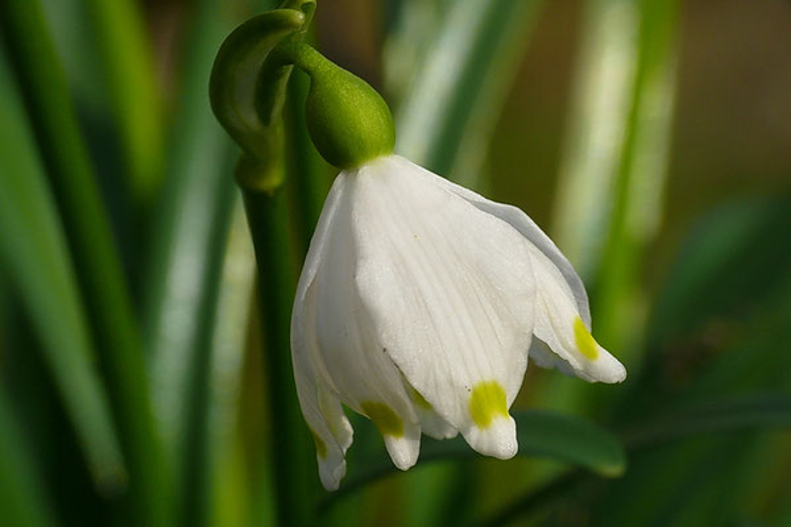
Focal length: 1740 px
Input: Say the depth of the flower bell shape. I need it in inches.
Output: 4.8 in.
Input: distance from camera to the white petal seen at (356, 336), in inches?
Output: 4.8 in.
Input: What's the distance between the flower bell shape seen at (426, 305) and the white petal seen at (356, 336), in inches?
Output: 0.2 in.
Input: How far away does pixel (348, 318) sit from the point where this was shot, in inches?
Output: 4.8 in.
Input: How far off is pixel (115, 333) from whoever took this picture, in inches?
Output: 6.7 in.
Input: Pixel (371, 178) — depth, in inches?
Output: 5.0 in.
